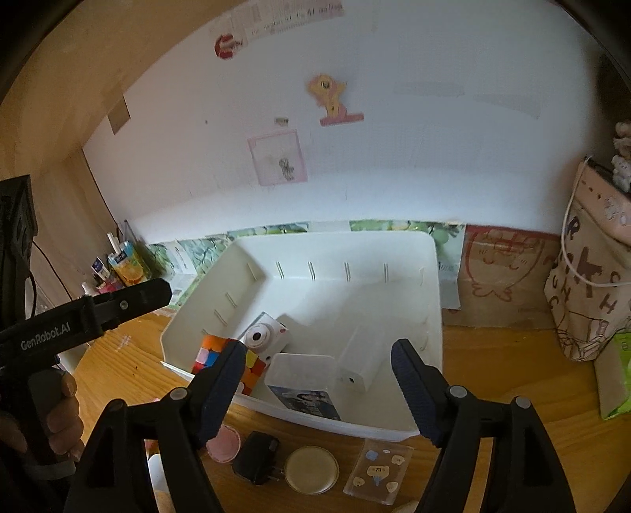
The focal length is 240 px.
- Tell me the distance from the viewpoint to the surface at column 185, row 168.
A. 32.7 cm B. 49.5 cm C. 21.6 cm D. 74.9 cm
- A
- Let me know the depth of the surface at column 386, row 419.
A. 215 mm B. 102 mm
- A
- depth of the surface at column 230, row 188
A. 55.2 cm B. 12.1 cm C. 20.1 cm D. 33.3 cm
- D
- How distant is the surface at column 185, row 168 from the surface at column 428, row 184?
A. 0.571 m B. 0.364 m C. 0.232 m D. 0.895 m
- B
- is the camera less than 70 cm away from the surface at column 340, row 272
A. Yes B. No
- A
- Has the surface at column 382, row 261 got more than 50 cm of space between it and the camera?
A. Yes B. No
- B
